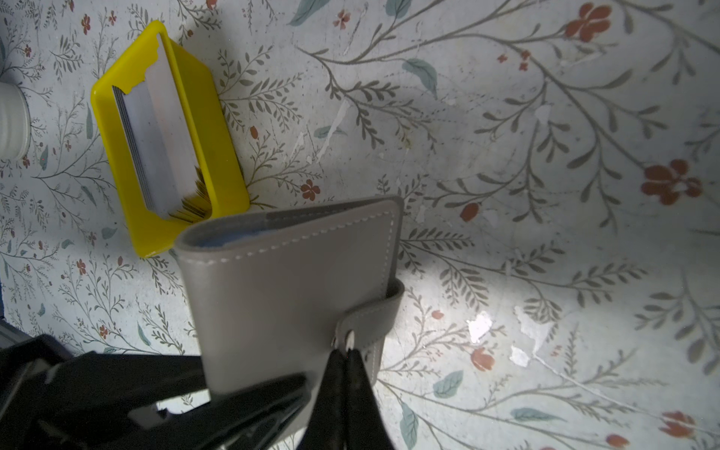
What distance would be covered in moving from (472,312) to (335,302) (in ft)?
0.311

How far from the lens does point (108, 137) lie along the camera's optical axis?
194 mm

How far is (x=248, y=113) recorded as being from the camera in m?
0.191

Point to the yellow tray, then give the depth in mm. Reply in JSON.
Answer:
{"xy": [218, 128], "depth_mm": 185}

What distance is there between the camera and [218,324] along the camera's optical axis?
73mm

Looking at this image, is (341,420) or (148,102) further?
(148,102)

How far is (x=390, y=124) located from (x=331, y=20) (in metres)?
0.074

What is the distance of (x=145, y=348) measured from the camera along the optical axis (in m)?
0.269

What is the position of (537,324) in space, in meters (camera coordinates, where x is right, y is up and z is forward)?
(0.101, -0.052, 0.133)

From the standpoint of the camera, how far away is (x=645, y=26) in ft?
0.355

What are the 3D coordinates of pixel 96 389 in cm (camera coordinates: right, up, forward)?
(-8.3, -5.3, 8.3)

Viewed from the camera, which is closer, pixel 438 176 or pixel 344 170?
pixel 438 176

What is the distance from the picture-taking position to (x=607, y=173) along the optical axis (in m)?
0.117

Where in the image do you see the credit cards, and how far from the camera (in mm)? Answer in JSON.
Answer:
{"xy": [159, 140], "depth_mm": 166}

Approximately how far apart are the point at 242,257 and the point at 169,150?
140 mm

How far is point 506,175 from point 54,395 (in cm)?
19.8

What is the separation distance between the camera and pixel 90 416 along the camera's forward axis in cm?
8.1

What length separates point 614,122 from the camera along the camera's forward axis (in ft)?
0.377

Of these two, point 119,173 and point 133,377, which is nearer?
point 133,377
